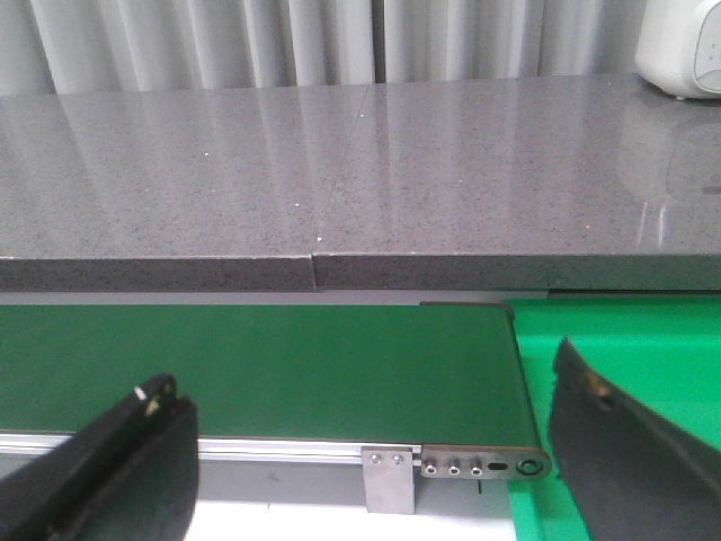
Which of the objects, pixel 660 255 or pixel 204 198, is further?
pixel 204 198

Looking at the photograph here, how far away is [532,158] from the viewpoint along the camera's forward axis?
699 millimetres

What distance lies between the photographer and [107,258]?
55.1 centimetres

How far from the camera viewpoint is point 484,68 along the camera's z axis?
3.571ft

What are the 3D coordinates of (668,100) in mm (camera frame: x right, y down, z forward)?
(482, -242, 866)

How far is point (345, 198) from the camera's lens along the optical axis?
63.2 cm

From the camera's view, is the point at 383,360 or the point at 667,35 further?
the point at 667,35

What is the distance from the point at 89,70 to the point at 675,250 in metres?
1.13

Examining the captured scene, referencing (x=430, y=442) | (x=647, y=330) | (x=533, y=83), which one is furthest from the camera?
(x=533, y=83)

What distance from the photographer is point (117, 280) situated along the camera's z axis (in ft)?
1.84

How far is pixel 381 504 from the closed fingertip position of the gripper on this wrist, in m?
0.32

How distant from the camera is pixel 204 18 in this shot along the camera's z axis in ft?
3.47

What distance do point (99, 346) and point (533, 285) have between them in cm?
38.8

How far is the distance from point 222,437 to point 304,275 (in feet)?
0.64

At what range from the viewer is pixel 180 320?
0.49 m

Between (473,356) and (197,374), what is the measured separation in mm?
216

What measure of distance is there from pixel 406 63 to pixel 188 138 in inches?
18.15

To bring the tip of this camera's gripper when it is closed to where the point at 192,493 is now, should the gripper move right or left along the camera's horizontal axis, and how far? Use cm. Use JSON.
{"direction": "left", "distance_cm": 3.9}

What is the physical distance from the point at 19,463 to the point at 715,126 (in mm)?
877

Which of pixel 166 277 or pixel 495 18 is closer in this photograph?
pixel 166 277

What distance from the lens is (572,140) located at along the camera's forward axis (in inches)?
29.34

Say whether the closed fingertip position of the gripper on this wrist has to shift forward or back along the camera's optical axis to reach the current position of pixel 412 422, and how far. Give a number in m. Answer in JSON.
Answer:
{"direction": "forward", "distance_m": 0.266}

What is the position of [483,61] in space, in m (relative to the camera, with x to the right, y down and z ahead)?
(0.246, -0.380, 1.083)

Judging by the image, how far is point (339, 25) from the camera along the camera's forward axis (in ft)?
3.48

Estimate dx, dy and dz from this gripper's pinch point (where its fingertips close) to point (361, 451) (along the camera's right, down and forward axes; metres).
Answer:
(0.000, 0.097, 0.254)

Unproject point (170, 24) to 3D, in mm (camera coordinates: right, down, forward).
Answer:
(-367, -459, 1102)

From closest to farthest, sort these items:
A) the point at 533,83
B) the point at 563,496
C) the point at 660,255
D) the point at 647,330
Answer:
1. the point at 563,496
2. the point at 660,255
3. the point at 647,330
4. the point at 533,83
